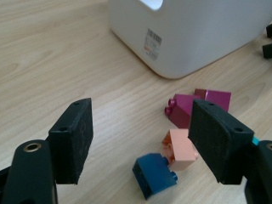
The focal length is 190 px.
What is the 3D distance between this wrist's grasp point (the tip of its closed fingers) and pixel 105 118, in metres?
0.11

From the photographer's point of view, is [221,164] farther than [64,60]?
No

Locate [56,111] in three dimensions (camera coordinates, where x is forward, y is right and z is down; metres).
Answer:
(0.209, -0.093, 0.010)

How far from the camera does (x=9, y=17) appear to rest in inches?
11.73

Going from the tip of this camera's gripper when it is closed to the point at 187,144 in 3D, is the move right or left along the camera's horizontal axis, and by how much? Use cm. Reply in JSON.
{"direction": "right", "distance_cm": 4.6}

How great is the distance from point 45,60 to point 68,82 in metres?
0.05

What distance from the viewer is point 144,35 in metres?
0.23

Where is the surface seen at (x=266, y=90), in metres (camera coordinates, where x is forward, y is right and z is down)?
(0.284, 0.191, -0.017)

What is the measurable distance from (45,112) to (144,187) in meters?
0.14

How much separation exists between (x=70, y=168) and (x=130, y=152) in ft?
0.42

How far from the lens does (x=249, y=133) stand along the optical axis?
2.73 inches

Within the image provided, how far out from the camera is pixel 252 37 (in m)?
0.32

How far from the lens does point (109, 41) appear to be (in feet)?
0.98

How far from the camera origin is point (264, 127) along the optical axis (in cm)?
24.2

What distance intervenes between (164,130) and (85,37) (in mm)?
197

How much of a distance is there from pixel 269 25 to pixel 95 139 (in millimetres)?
386

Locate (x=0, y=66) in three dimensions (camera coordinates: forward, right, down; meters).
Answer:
(0.234, -0.182, -0.049)

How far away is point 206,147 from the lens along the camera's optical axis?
0.284 feet

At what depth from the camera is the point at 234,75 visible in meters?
0.29

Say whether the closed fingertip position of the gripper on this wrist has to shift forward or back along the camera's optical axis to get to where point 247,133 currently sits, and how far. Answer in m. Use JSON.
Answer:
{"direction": "back", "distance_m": 0.044}

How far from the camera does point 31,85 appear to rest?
8.84 inches

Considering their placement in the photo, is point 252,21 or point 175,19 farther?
point 252,21

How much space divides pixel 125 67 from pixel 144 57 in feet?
0.11

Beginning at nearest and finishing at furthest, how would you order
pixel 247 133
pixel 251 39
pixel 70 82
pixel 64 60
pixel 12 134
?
pixel 247 133, pixel 12 134, pixel 70 82, pixel 64 60, pixel 251 39

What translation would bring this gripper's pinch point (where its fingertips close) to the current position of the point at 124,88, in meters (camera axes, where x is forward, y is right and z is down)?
(0.132, -0.017, -0.026)

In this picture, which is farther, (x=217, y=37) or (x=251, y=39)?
(x=251, y=39)

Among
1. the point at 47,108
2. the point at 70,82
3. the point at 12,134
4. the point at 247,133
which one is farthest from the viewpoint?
the point at 70,82
